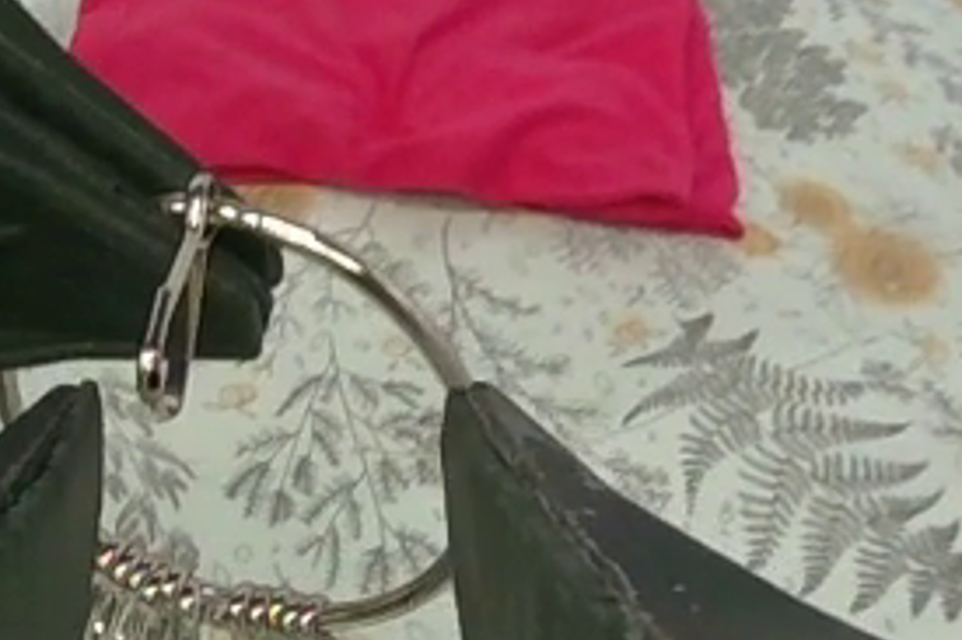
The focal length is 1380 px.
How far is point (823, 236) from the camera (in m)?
0.592
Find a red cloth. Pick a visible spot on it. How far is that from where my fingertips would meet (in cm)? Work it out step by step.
Where the fingertips would meet: pixel (275, 414), depth ≈ 14.9 cm
Red cloth: pixel (313, 43), depth ≈ 63.0 cm
Ahead = object depth - fingertip depth = 63.0 - 14.9 = 48.1 cm
Right of the fingertips ≈ 1.5 cm
Down from the fingertips ≈ -11.0 cm
Straight-line distance = √(ahead² + right² + down²) = √(48.1² + 1.5² + (-11.0)²) = 49.4 cm
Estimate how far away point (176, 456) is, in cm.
51.0
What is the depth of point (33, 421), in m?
0.130
